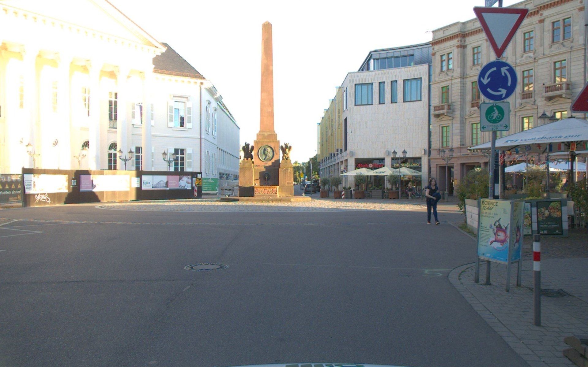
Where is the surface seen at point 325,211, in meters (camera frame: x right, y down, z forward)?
(1.29, 1.40, 23.62)

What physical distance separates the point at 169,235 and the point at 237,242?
102 inches

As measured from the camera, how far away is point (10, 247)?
38.1ft

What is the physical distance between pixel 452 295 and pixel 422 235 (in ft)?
25.5

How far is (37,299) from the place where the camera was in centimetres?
641

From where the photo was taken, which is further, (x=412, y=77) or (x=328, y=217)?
(x=412, y=77)

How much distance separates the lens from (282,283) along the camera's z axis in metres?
7.19

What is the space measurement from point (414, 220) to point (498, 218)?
5.96 meters

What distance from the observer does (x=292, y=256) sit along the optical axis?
9.94 meters

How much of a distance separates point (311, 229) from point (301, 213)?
6734 mm

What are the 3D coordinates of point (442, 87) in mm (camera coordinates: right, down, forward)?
(15447, -9489, 53007)

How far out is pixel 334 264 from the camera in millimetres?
9046

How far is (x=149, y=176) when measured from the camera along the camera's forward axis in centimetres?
4514

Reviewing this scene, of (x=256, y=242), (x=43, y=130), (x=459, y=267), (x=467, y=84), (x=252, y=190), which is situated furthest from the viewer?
(x=467, y=84)

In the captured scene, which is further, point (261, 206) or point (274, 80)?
point (274, 80)

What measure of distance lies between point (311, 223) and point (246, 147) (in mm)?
16627

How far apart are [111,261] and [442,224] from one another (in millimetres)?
11941

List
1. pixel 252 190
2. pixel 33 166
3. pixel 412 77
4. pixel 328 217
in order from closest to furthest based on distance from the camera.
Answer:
pixel 328 217, pixel 252 190, pixel 33 166, pixel 412 77

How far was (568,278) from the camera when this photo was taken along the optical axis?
318 inches

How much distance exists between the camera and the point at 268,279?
24.8 ft

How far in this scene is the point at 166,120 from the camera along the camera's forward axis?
5693 cm

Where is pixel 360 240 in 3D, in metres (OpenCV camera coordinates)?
(1.60, 1.48, 12.77)

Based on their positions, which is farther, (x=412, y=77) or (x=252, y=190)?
(x=412, y=77)
